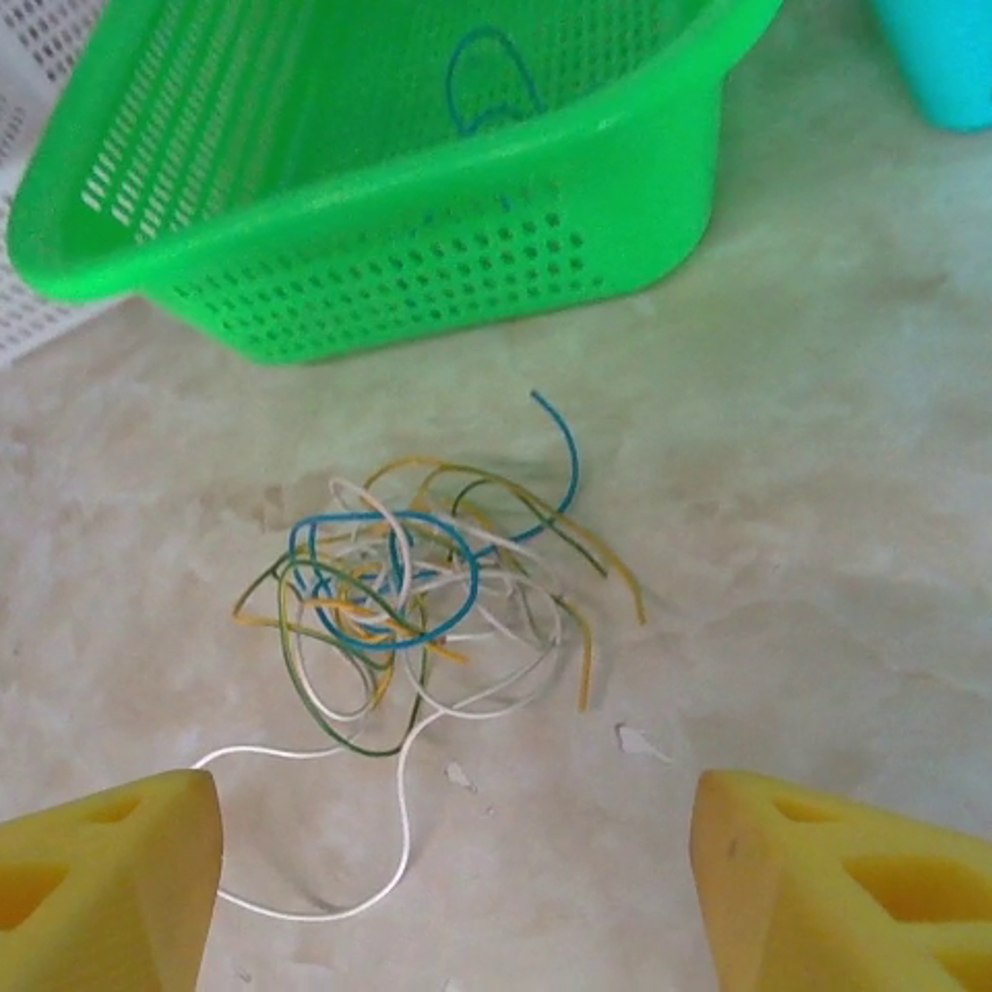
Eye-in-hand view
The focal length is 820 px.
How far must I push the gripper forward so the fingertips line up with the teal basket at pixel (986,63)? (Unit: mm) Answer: Approximately 175 millimetres.
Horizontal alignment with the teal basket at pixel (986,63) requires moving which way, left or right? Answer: Right.
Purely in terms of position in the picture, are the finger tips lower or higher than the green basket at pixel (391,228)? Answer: Lower.
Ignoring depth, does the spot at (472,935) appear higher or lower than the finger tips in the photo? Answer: Lower.
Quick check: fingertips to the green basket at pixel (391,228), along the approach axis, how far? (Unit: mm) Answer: Approximately 176 millimetres.
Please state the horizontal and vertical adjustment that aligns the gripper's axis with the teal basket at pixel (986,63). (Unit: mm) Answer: 143 millimetres to the right, 85 millimetres up.
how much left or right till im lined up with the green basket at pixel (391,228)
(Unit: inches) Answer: 0.7 inches to the left.
